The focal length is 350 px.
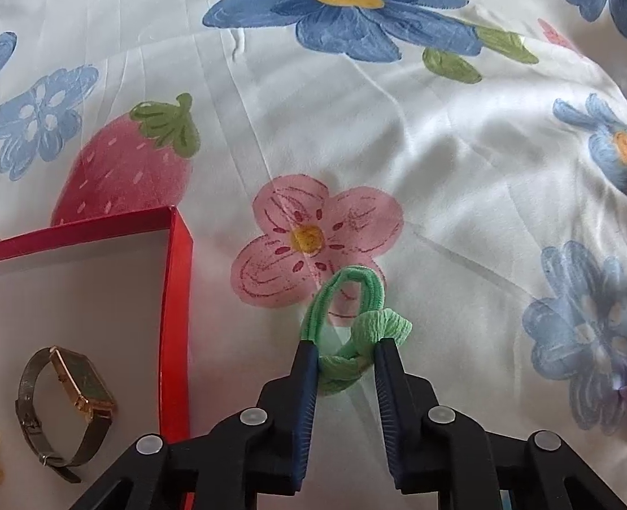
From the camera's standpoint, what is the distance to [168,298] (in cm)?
13.2

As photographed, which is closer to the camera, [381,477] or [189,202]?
[381,477]

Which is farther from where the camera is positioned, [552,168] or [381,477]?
[552,168]

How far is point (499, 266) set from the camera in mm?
168

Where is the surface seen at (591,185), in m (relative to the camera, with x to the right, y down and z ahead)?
(0.202, -0.053, 0.195)

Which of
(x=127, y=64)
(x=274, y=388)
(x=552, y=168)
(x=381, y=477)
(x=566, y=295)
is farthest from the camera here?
(x=127, y=64)

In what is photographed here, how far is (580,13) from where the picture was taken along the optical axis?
1.211ft

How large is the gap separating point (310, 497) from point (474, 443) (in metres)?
0.087

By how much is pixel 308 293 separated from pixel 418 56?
0.781ft

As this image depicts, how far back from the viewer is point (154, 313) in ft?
0.508

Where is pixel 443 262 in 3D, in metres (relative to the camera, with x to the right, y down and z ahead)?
(0.065, 0.004, 0.169)

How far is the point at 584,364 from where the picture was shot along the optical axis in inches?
5.51

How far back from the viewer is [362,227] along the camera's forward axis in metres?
0.179

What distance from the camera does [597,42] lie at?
1.247 feet

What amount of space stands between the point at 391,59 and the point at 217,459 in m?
0.296

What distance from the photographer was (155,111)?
8.72 inches

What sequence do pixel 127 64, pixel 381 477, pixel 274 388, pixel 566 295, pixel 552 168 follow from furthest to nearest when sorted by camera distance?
pixel 127 64
pixel 552 168
pixel 566 295
pixel 381 477
pixel 274 388

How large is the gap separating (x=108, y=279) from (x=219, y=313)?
2.63 inches

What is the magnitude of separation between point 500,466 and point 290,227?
5.74 inches

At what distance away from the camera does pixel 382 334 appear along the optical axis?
127 millimetres

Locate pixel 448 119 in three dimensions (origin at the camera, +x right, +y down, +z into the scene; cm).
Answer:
(9.1, -9.4, 21.7)

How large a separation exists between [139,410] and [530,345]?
0.618 feet

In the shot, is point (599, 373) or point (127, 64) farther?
point (127, 64)
